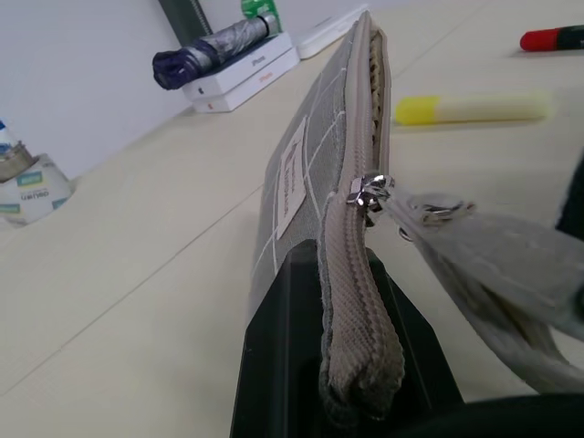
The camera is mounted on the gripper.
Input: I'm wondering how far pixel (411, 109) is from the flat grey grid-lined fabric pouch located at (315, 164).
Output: 20.0 centimetres
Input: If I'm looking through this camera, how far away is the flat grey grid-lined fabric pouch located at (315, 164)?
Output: 12.9 centimetres
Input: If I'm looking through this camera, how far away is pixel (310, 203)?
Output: 12.3 centimetres
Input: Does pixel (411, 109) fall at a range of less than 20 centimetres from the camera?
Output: nope
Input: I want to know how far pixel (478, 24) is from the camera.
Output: 41.8 centimetres
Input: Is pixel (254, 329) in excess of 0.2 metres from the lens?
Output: nope
